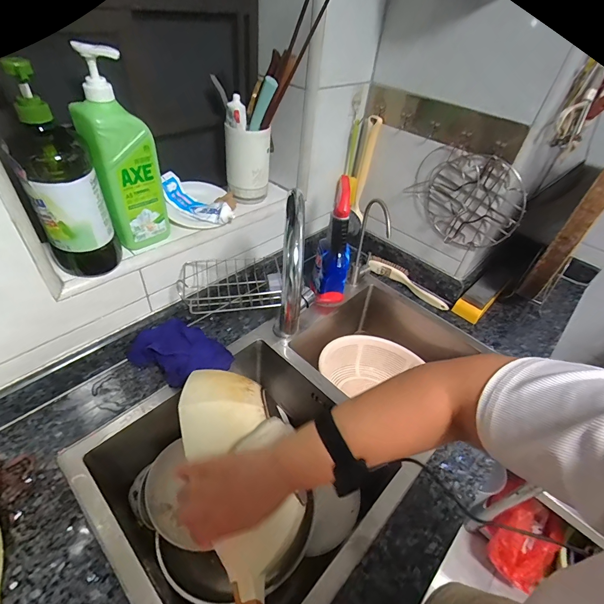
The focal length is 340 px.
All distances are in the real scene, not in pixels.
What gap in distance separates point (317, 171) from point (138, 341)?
1.831 feet

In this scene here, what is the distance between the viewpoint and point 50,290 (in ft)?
1.66

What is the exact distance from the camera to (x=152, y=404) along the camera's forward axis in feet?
1.99

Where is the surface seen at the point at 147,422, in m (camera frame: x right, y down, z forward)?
(-0.296, 0.231, 0.655)

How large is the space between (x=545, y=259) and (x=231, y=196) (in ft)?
2.14

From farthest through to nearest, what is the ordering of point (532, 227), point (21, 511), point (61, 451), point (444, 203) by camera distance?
point (532, 227), point (444, 203), point (61, 451), point (21, 511)

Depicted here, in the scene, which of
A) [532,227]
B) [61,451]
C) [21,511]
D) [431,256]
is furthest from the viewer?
[532,227]

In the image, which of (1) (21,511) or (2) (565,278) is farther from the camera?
(2) (565,278)

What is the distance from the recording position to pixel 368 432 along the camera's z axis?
1.147 feet

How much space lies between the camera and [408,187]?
0.83 metres

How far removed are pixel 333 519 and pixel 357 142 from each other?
856 millimetres

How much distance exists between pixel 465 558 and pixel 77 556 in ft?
4.07

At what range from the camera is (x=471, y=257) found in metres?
0.81

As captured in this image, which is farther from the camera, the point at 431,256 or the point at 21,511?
the point at 431,256

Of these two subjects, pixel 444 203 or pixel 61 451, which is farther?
pixel 444 203

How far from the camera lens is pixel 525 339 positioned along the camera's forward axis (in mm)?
794

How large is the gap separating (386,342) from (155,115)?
0.71 metres

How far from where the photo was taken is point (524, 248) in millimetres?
924

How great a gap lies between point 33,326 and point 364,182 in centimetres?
79.5

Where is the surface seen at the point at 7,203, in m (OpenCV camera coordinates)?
(-0.356, -0.119, 0.413)

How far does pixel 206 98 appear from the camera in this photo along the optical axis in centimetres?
67.4

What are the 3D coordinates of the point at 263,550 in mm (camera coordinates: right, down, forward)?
(-49, 321, 442)

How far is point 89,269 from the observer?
1.797 feet
